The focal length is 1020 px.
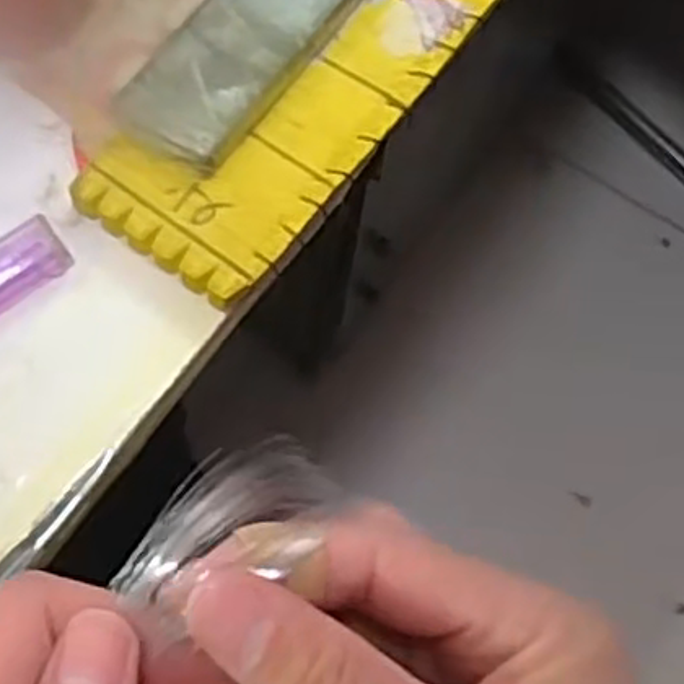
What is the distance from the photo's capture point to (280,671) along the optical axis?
22.6cm

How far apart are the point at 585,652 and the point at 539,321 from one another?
2.876 feet

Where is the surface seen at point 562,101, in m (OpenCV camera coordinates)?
(0.269, -0.294, 1.253)

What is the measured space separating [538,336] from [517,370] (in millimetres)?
43

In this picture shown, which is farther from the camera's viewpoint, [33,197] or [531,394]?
[531,394]

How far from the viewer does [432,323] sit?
42.46 inches

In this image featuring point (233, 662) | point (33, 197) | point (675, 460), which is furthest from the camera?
point (675, 460)

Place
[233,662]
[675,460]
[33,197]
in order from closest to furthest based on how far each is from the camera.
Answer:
[233,662] < [33,197] < [675,460]

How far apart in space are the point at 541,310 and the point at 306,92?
799 mm

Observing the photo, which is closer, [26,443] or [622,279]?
[26,443]

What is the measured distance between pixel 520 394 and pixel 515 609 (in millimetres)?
856

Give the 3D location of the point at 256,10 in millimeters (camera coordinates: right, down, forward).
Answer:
(-29, -114, 340)

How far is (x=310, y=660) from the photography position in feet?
0.74

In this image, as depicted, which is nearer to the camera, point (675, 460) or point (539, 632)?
point (539, 632)

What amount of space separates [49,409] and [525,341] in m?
0.84

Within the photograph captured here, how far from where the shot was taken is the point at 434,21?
35.4 cm

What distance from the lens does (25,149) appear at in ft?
1.10

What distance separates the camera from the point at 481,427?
1091 mm

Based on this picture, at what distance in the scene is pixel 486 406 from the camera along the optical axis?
1.09 m

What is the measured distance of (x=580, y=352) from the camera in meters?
1.10

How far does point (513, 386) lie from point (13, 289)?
833mm

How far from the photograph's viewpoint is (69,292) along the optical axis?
1.050ft

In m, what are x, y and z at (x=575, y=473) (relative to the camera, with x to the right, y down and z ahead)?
(0.236, 0.131, 1.081)
